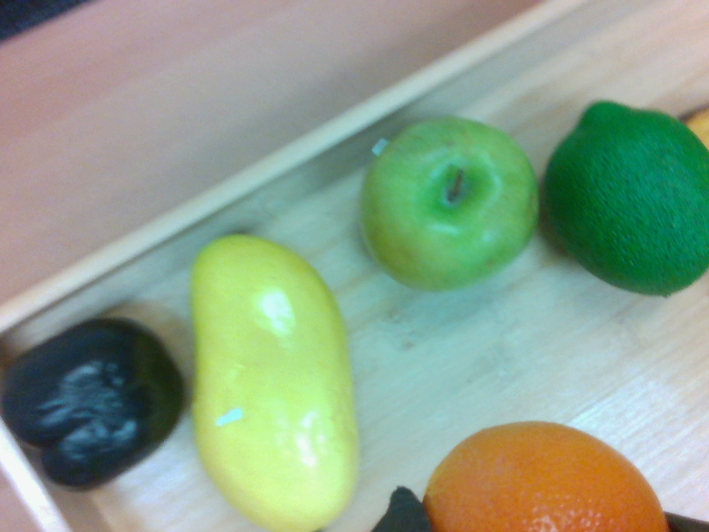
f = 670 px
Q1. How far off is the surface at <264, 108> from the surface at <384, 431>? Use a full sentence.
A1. As the crow flies, the surface at <384, 431> to the surface at <264, 108> is 15.0 cm.

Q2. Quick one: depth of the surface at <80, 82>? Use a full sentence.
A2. In camera coordinates, the surface at <80, 82> has a depth of 29.1 cm.

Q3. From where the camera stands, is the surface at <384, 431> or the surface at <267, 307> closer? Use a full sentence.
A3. From the camera's viewpoint, the closer of the surface at <384, 431> and the surface at <267, 307> is the surface at <267, 307>.

